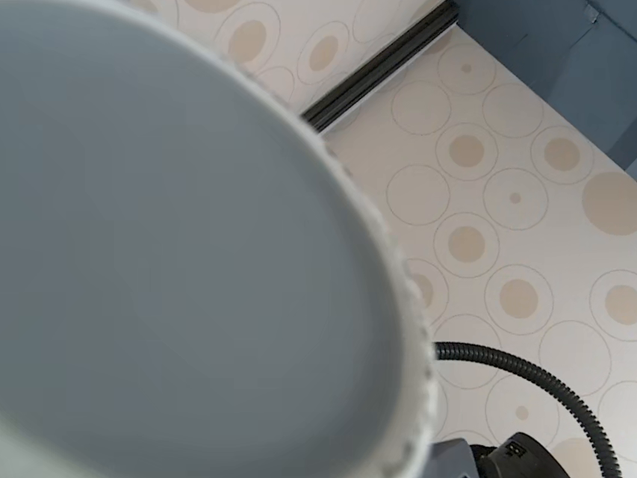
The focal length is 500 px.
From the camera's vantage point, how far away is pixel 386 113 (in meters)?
0.87

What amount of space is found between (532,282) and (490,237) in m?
0.09

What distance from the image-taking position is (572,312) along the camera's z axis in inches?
28.23

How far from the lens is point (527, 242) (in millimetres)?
761

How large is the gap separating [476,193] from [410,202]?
110mm

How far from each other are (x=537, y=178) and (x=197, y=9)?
1.820 ft

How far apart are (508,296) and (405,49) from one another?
43.3 centimetres

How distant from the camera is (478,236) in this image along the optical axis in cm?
77.6

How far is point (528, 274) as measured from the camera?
744 millimetres

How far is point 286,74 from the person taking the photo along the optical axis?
0.76 m

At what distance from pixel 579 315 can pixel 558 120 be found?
317 millimetres

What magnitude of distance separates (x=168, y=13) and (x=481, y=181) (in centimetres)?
50.8

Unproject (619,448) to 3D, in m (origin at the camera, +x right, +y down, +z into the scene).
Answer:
(0.422, 0.275, 0.647)

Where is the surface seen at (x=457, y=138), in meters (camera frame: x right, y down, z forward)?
(0.239, -0.157, 0.838)

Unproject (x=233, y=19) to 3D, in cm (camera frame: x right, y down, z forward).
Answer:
(-9.9, -24.6, 63.0)

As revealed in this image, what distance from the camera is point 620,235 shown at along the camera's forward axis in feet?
2.44

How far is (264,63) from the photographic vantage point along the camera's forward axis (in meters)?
0.72

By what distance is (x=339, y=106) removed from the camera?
856 mm
